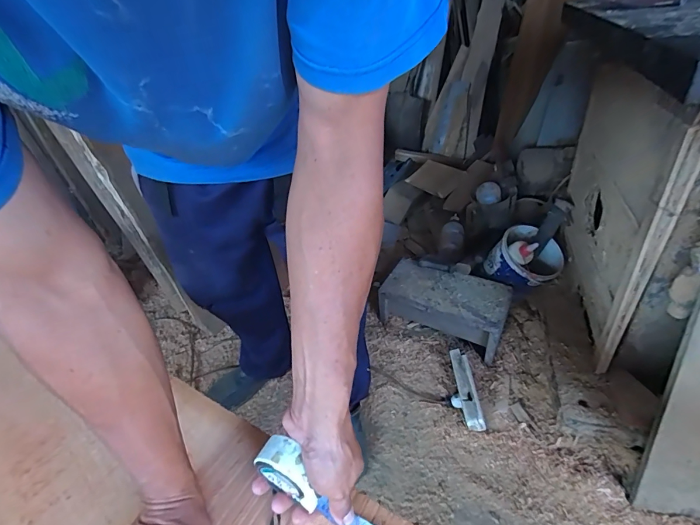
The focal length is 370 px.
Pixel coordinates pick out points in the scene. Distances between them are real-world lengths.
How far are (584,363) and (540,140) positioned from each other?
1.059 metres

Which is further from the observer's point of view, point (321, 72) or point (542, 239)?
point (542, 239)

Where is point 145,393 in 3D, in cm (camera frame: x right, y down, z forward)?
(-17.8, 11.4, 32.5)

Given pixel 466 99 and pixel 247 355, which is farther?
pixel 466 99

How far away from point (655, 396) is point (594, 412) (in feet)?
0.384

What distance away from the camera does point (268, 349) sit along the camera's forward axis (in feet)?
3.459

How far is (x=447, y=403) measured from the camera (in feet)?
3.241

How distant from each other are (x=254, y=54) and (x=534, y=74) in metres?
1.616

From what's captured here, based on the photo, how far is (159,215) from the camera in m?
0.636

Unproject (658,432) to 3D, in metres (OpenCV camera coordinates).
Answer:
(0.544, 0.300, 0.659)

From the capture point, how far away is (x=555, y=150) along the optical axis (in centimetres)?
150.4

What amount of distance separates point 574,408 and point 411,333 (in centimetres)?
47.4

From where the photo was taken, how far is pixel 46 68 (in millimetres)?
218

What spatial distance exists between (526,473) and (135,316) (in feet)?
2.925

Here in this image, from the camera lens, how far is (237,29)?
0.769ft

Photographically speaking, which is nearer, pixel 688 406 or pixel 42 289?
pixel 42 289

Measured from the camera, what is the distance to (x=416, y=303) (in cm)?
108.7

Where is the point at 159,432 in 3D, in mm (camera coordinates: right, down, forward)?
(-174, 156, 342)

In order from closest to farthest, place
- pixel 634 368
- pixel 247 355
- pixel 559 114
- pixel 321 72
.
pixel 321 72, pixel 634 368, pixel 247 355, pixel 559 114

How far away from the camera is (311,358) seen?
32.4cm

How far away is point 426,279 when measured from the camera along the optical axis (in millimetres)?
1154

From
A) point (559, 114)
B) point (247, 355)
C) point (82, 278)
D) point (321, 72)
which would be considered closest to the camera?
point (321, 72)

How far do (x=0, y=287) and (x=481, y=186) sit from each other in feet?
4.564
